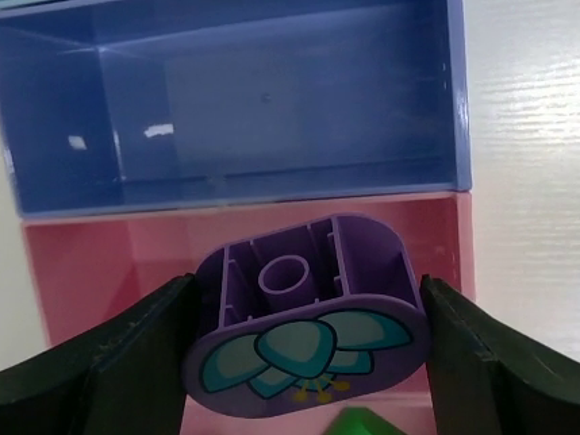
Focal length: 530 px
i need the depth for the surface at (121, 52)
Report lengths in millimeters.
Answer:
256
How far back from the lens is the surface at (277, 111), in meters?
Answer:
0.244
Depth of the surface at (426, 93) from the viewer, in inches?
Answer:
8.9
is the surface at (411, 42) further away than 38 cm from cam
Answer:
no
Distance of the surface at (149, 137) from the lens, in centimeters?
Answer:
26.2
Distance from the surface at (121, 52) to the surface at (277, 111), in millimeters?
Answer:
80
